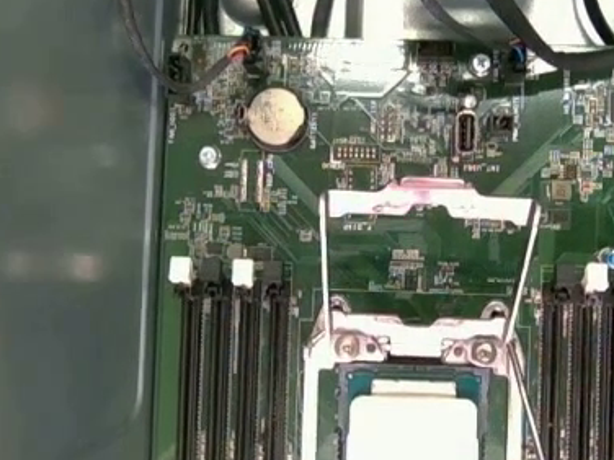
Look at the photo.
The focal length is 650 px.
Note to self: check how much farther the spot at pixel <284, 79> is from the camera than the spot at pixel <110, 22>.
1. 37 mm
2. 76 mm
1
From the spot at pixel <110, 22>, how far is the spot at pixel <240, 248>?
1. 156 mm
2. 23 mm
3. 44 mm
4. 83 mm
4
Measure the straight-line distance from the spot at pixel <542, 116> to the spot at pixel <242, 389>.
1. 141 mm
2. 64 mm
1
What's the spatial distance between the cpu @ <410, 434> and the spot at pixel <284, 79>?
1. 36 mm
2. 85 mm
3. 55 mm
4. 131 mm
4
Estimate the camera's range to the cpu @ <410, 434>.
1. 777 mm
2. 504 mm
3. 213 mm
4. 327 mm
3
